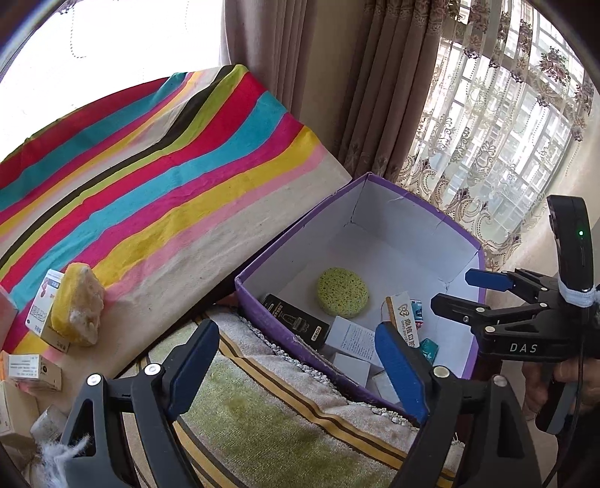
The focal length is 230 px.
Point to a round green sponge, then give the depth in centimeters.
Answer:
(342, 292), 32.0 centimeters

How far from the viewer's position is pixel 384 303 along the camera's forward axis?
301 millimetres

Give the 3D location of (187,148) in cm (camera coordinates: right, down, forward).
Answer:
(-20.7, -21.1, 37.0)

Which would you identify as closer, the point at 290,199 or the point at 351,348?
the point at 351,348

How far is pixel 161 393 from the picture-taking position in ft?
0.198

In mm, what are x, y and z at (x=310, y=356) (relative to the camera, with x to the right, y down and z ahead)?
(11, 73, 165)

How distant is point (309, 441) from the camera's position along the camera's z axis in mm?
94

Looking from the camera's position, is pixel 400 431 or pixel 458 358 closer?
pixel 400 431

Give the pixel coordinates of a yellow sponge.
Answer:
[79, 304]

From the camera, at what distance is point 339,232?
0.415 metres

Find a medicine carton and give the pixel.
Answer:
(41, 304)

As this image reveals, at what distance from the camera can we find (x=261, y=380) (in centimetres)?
13.0

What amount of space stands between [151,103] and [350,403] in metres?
0.732

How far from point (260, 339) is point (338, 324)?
11.4 centimetres

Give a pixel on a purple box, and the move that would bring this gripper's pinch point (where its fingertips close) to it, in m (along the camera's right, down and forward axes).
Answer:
(296, 229), offset (0.001, -0.069, 0.124)

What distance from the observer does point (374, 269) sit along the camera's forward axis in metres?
0.372

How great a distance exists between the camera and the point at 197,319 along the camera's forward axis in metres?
0.187

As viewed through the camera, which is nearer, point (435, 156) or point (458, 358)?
point (458, 358)

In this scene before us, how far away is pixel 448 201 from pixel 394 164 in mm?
308

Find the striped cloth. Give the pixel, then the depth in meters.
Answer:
(169,157), 0.343 meters

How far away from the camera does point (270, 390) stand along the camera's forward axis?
12.4 centimetres

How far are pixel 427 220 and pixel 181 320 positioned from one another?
0.384 m
